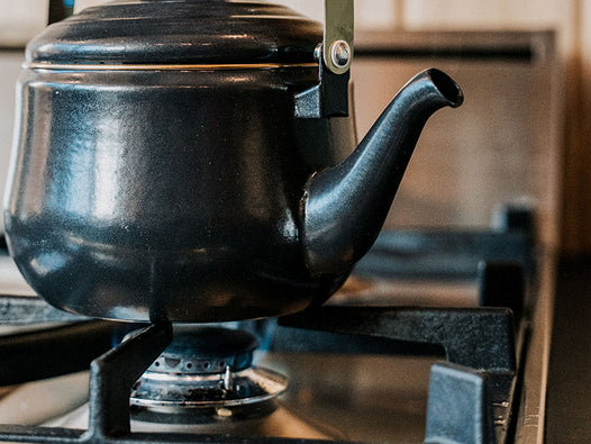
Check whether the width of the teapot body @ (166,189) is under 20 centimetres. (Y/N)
Y

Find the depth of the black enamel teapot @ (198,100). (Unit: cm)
About 63.8 centimetres

